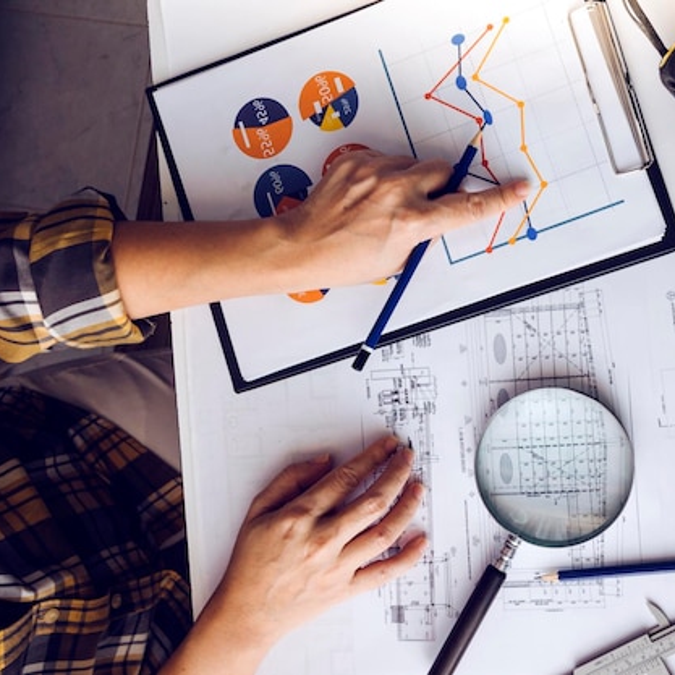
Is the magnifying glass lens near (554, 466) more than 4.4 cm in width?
yes
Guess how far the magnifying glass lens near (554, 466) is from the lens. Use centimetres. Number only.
77.3
